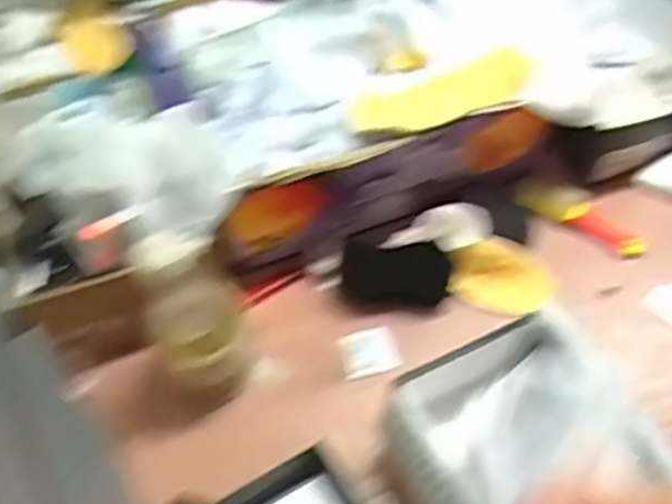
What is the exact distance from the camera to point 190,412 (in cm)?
71.8

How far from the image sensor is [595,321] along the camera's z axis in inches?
29.44

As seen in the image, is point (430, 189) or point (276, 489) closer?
point (276, 489)

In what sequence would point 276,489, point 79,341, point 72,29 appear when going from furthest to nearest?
point 72,29, point 79,341, point 276,489

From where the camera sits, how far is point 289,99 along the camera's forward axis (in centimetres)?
80.0

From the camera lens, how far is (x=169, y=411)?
0.711 meters

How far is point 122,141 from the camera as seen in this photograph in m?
0.696

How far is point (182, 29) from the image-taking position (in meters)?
0.867

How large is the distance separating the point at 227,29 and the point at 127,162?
0.241m

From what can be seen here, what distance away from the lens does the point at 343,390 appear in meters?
0.712

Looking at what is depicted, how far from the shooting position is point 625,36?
0.992 m

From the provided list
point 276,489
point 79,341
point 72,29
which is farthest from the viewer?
point 72,29

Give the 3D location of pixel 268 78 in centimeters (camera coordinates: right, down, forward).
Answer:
(-6.6, -17.3, 74.5)

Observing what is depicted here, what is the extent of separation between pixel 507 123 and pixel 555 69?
1.189ft

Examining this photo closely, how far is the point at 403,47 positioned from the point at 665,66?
0.356 m

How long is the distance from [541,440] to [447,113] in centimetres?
46.6

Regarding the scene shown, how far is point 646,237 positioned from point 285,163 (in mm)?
419

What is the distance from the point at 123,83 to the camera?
83.2 centimetres

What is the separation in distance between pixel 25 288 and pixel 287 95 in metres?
0.323

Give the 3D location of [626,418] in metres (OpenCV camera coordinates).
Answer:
(0.237, 0.136, 0.576)

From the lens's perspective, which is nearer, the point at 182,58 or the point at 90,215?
the point at 90,215

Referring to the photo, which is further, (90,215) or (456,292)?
(456,292)

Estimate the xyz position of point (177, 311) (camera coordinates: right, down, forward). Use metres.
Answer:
(-0.143, 0.055, 0.678)
